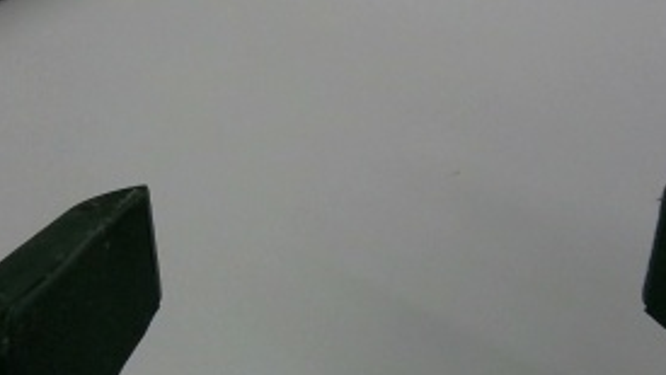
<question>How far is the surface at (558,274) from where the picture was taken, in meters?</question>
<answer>I'd estimate 0.208 meters.</answer>
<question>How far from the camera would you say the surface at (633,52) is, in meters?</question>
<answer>Approximately 0.299 meters.</answer>
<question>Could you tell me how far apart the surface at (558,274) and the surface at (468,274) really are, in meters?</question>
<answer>About 0.035 meters apart.</answer>
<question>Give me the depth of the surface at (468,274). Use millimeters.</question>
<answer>Close to 213 millimeters.</answer>
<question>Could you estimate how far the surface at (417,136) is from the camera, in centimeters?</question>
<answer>27.0 centimeters from the camera.</answer>
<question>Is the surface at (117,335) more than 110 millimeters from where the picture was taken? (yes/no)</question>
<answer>no</answer>
